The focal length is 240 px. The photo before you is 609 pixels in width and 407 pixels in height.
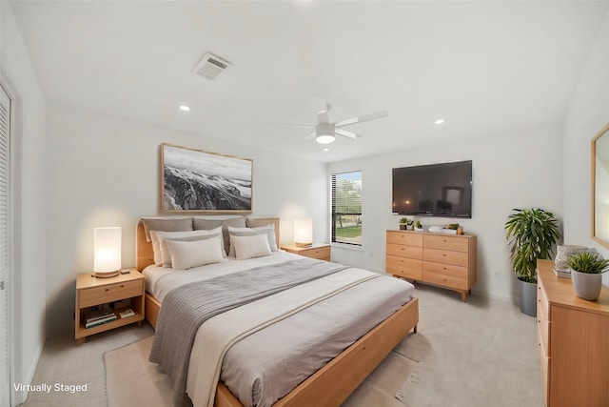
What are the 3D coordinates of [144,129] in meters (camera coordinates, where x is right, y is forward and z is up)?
(-2.05, 3.13, 0.95)

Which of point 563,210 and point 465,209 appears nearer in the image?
point 563,210

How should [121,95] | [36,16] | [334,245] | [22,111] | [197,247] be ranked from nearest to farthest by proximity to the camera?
[36,16]
[22,111]
[121,95]
[197,247]
[334,245]

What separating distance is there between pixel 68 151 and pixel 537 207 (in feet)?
18.8

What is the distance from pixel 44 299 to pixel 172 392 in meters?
1.77

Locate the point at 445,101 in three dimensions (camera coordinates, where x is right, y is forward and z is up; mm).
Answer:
(1424, 2467, 1026)

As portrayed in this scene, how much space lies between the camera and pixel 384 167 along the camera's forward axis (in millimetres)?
4840

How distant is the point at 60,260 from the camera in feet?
8.41

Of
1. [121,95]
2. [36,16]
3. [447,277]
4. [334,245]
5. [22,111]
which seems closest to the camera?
[36,16]

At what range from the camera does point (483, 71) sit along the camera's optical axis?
6.34 feet

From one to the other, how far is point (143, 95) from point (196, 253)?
1.73m

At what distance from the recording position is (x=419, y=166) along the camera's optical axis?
4289 millimetres

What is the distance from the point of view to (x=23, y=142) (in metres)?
1.74

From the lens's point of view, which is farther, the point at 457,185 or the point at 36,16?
the point at 457,185

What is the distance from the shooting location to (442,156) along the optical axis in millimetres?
4102

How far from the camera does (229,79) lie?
208 cm

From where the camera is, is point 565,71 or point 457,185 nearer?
point 565,71

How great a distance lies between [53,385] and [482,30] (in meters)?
3.83

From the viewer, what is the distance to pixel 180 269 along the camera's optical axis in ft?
9.08

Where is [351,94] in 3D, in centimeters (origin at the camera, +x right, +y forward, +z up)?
(44, 230, 102)

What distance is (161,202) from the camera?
3.28 meters

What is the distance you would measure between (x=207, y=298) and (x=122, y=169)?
2118 mm

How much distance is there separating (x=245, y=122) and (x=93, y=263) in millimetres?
2386
